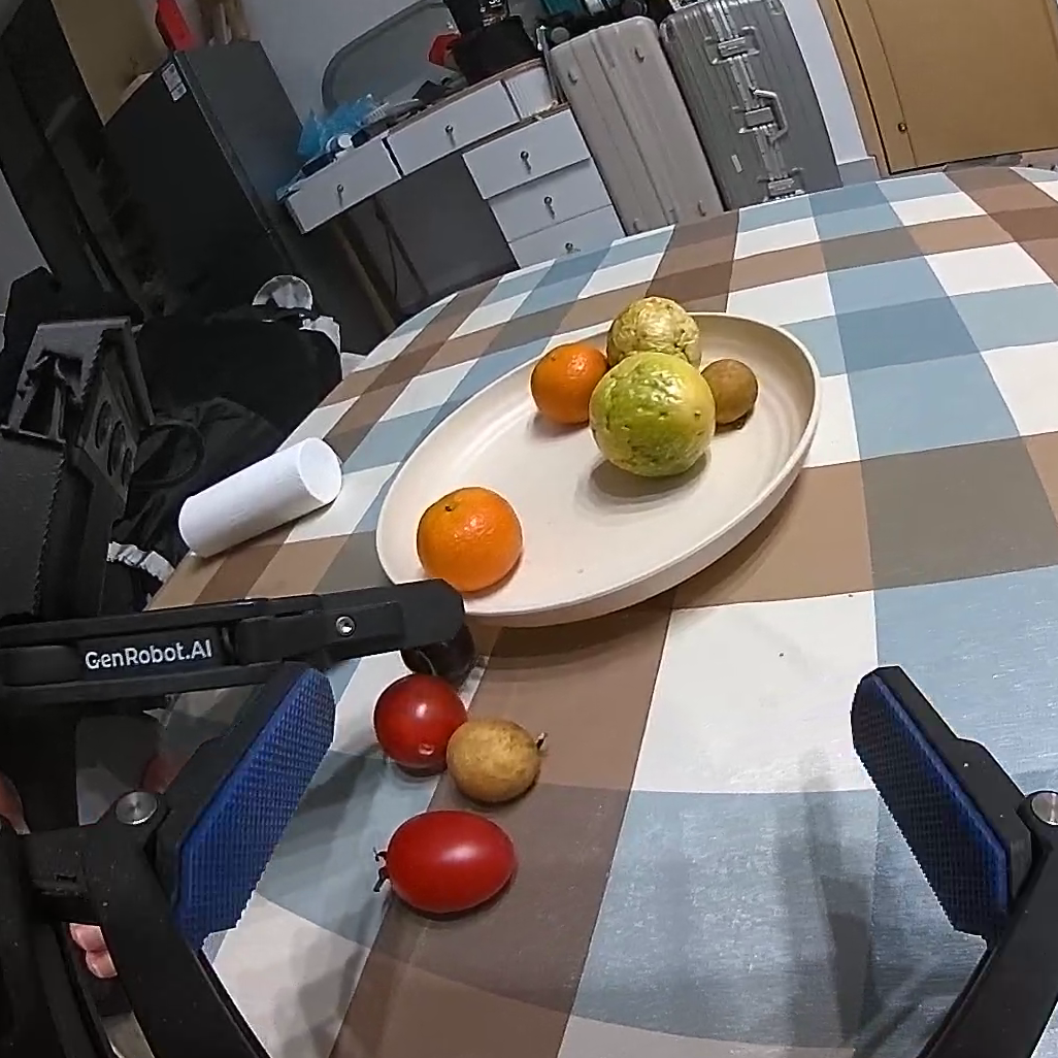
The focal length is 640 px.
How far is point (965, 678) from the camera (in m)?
0.15
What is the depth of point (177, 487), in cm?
64.9
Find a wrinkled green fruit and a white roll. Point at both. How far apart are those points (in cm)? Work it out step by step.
Wrinkled green fruit: pixel (652, 402), depth ≈ 23.3 cm
White roll: pixel (296, 481), depth ≈ 36.1 cm
Offset across the image ≈ 20.6 cm
Depth offset = 36.1 − 23.3 = 12.8 cm
Distance = √(offset across the image² + depth offset²) = √(20.6² + 12.8²) = 24.3 cm
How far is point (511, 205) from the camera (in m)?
1.79
